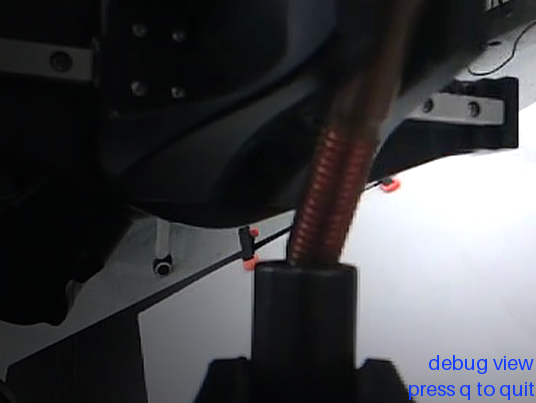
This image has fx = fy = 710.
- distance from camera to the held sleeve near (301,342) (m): 0.11
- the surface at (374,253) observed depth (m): 0.67
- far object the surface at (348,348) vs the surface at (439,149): surface at (439,149)
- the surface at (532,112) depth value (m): 0.74
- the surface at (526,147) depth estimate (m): 0.69
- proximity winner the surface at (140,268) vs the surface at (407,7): surface at (407,7)
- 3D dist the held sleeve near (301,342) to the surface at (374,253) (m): 0.57
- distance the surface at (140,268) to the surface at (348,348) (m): 2.32
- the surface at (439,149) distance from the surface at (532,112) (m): 0.60
